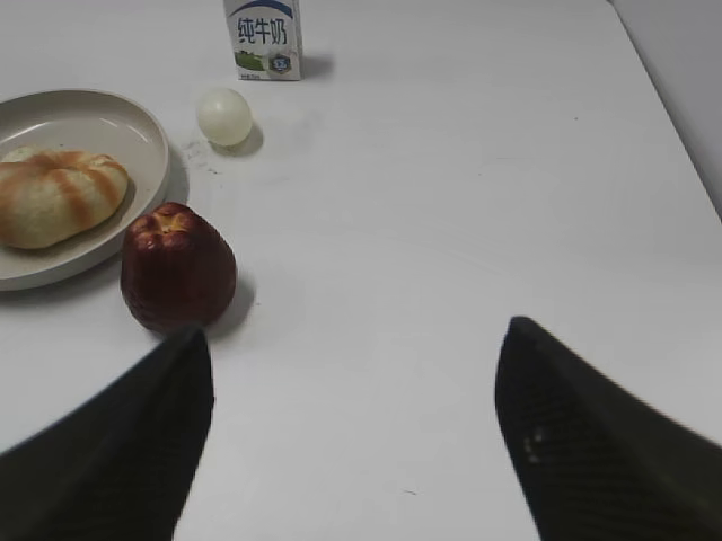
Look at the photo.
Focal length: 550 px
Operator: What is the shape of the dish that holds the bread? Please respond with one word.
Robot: Round
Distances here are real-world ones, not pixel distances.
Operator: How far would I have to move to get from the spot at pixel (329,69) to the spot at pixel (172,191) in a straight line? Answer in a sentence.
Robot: The 3D distance between the spot at pixel (329,69) and the spot at pixel (172,191) comes to 222 millimeters.
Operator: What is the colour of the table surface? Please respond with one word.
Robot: White
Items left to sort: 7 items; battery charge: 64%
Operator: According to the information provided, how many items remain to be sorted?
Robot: 7 items
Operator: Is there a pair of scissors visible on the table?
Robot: No, there is not.
